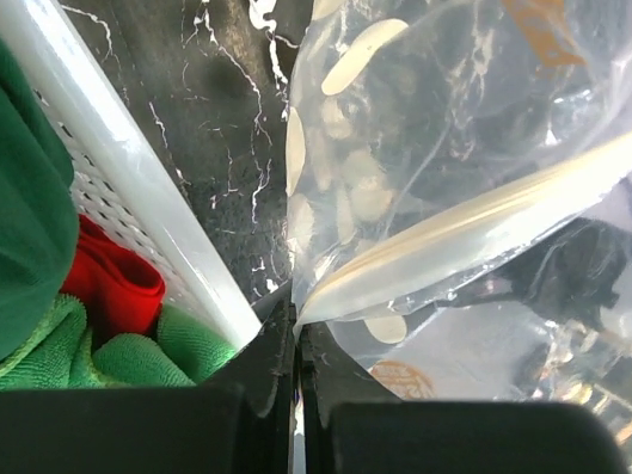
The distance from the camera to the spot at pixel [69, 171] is 12.7 cm.
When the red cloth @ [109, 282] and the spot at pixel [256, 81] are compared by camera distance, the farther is the spot at pixel [256, 81].
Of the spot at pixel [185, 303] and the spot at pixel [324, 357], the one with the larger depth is the spot at pixel [185, 303].
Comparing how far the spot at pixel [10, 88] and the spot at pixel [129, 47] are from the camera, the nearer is the spot at pixel [10, 88].
